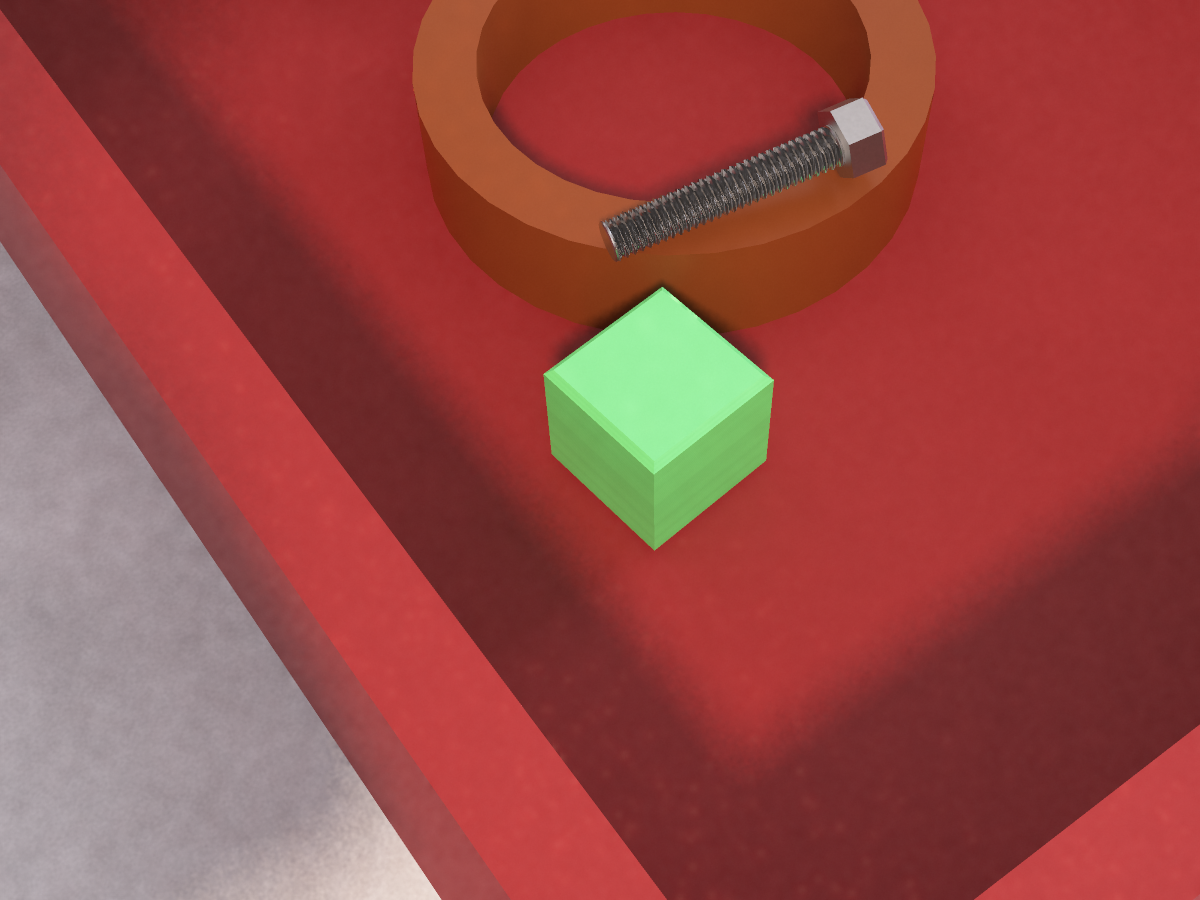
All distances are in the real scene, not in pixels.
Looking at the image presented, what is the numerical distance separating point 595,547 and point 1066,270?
10.8 centimetres

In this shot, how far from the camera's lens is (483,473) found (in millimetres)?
296

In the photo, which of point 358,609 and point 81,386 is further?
point 81,386

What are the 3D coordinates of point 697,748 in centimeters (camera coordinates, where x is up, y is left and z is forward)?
(-4.8, -1.6, 26.6)

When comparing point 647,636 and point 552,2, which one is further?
point 552,2

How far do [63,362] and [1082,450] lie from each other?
0.626 ft

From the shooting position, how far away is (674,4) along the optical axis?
357 millimetres

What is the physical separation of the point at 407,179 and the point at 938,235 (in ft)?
0.350

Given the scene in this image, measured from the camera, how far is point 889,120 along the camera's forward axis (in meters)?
0.307

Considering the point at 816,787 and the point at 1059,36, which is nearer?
the point at 816,787

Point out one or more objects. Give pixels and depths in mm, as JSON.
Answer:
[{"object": "bolt", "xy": [755, 179], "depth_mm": 289}, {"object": "cube", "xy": [658, 416], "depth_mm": 269}]

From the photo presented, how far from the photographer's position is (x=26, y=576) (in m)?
0.291

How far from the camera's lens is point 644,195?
331 mm

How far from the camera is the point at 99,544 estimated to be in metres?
0.294

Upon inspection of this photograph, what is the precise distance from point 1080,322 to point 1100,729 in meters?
0.083

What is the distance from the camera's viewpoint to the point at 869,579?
11.09 inches

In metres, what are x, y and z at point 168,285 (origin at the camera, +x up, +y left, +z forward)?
(0.023, 0.060, 0.229)

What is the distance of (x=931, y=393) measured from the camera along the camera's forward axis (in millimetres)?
302
